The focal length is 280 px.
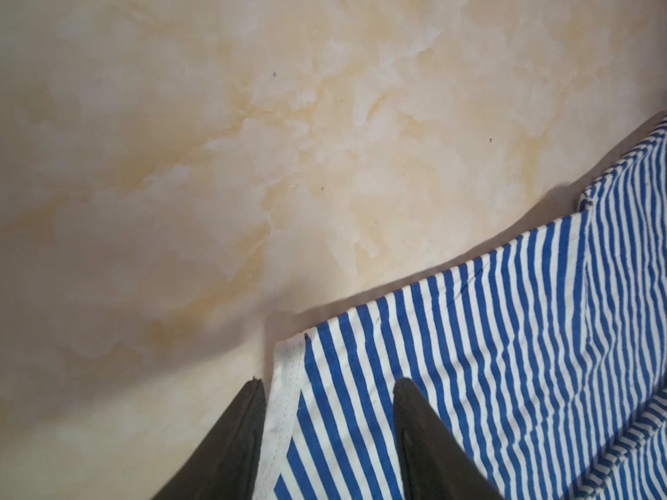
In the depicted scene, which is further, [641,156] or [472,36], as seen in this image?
[641,156]

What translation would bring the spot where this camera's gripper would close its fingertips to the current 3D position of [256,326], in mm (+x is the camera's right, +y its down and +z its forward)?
(-28, -19, 15)

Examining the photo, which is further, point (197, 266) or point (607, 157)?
point (607, 157)

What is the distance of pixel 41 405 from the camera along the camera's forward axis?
0.297 ft

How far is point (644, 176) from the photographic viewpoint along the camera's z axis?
189 mm

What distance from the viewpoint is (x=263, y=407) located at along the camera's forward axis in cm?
9.6

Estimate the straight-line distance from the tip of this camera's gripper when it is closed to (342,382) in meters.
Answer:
0.034

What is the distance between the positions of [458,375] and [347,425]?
0.214ft

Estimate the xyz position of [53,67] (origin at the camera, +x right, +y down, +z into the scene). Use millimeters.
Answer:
(-84, -52, 80)

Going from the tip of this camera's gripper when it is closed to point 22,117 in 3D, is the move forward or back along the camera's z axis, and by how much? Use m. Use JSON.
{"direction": "back", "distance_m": 0.018}

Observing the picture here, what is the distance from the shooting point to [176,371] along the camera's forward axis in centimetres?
10.4

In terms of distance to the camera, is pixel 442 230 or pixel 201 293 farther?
pixel 442 230

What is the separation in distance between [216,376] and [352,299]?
0.062 m

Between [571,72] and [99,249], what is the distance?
234 millimetres

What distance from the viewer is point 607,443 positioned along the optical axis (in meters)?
0.213

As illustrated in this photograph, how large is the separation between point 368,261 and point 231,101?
8.1 centimetres

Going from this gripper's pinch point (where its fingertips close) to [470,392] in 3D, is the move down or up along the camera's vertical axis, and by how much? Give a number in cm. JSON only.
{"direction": "down", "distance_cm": 2.5}

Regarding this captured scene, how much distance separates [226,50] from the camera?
0.095 m

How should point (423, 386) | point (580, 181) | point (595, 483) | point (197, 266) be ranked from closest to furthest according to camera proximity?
point (197, 266), point (423, 386), point (580, 181), point (595, 483)

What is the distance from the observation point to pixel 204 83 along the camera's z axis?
94 millimetres

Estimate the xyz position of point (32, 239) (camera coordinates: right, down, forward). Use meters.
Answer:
(-0.094, -0.003, 0.084)

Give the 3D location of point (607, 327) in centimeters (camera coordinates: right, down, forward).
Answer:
(18.1, 4.8, 19.3)

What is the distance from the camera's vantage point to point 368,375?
13.3 centimetres

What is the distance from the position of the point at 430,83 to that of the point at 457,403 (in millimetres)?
153

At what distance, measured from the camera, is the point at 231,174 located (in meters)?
0.101

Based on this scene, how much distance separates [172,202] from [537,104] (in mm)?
181

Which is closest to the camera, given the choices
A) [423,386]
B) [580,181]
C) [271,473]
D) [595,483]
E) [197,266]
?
[197,266]
